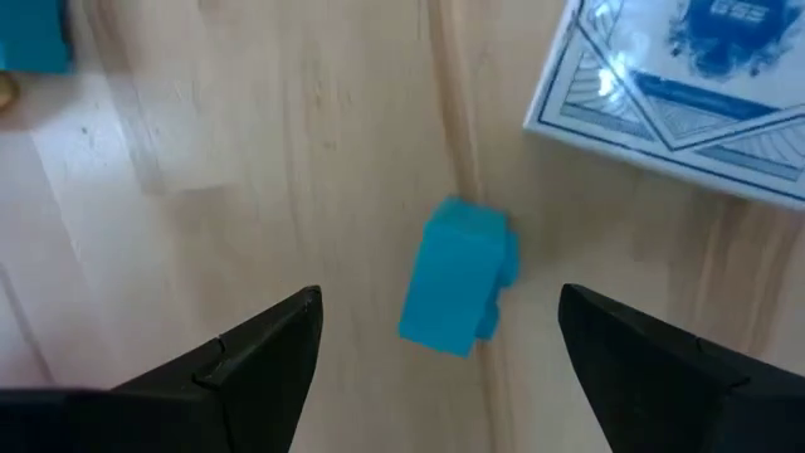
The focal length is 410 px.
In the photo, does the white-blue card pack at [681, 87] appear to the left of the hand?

Nope

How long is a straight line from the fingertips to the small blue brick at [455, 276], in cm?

1.4

